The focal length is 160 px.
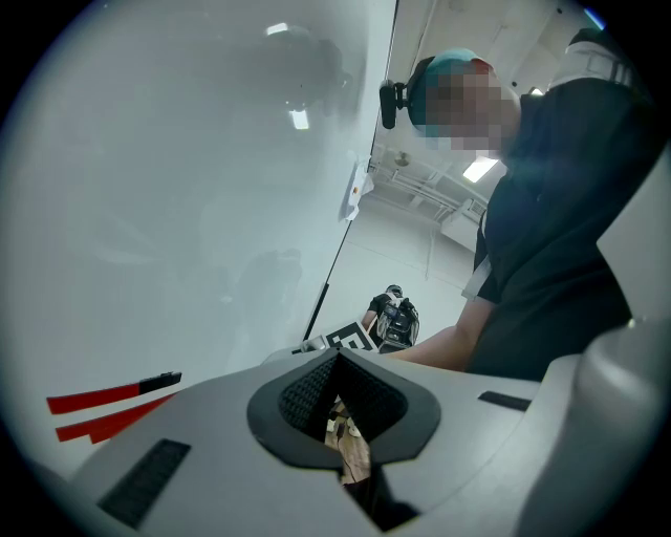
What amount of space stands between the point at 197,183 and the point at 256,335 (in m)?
0.211

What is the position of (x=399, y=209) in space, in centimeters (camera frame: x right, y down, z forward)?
(128.4, -118.1, 293.7)

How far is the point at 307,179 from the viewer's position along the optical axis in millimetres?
196

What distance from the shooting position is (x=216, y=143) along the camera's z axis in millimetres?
62

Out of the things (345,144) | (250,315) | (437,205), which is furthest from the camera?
(437,205)

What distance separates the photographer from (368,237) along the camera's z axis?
2.718 m

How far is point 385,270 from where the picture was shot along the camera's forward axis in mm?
2530

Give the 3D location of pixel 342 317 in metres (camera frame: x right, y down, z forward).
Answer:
(0.095, 0.722, 2.256)

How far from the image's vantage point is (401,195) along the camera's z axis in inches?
106.61

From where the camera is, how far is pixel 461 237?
2.442 m

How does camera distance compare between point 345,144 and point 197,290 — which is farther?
point 345,144

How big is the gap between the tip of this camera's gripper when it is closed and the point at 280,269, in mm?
154

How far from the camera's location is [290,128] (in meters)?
0.114

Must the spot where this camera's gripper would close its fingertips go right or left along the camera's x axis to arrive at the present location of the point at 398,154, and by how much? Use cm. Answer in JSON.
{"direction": "right", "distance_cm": 78.8}

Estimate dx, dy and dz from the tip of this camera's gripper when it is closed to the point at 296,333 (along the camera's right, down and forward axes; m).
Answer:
(-0.140, 0.163, 0.387)

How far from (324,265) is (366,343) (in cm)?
38.1

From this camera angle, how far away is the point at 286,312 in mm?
325

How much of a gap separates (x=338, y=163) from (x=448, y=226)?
295.8cm

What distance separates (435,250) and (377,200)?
1.476 meters

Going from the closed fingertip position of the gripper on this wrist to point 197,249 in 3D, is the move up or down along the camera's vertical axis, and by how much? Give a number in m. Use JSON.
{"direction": "up", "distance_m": 0.065}

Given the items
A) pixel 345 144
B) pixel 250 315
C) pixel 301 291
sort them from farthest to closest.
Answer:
pixel 301 291 > pixel 345 144 > pixel 250 315

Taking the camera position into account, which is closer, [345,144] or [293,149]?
[293,149]

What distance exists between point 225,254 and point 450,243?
3.595 metres

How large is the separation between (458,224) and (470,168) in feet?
3.839

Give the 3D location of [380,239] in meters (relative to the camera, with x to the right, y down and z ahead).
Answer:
(0.781, -0.503, 2.713)

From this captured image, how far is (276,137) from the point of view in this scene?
0.344ft

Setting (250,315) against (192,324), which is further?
(250,315)
